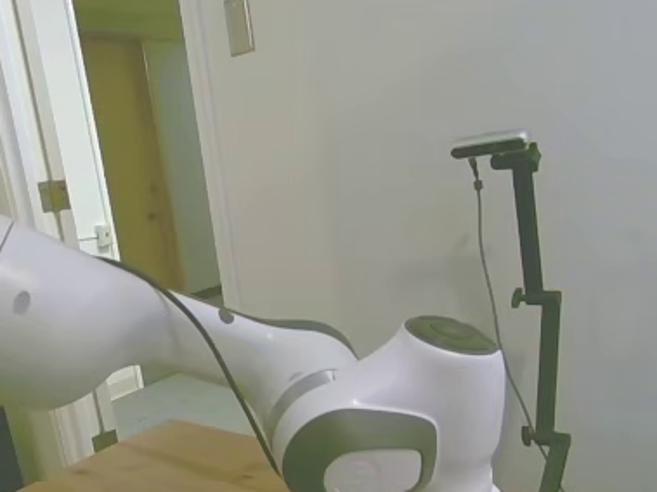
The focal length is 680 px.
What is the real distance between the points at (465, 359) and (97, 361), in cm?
24.1
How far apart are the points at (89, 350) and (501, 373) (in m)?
0.28
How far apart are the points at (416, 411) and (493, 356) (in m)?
0.07
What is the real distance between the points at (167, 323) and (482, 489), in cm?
26.6
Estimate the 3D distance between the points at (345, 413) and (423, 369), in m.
0.06
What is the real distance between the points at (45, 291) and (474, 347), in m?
0.28
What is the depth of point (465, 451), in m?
0.48
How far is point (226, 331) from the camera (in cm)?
53.0
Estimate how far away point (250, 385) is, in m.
0.55
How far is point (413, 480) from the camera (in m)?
0.47
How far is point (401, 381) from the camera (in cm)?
46.3
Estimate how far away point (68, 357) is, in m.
0.38
